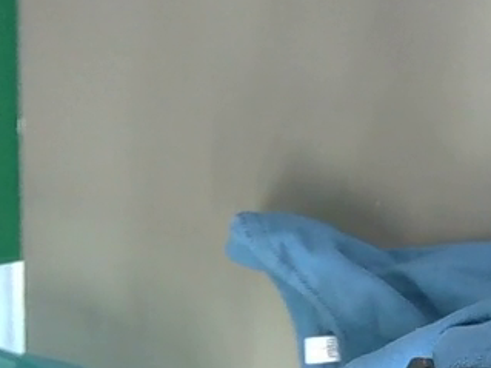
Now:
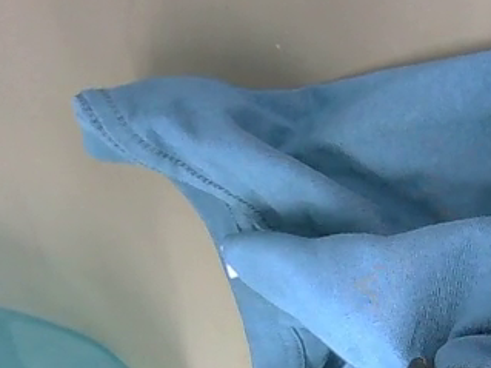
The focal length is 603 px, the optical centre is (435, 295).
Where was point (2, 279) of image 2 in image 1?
[95, 351]
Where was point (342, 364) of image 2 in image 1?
out of view
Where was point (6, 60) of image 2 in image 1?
[158, 187]
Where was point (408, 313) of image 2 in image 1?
out of view
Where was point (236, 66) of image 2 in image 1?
[340, 214]
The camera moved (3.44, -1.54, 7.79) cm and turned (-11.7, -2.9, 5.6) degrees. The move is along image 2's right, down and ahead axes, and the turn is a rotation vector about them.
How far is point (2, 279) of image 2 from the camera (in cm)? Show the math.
In image 1: (95, 351)
Lens distortion: too large to triangulate
Depth ~ 32.2 cm
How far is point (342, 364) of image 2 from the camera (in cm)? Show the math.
In image 1: out of view, so can't triangulate
Depth ~ 27.1 cm
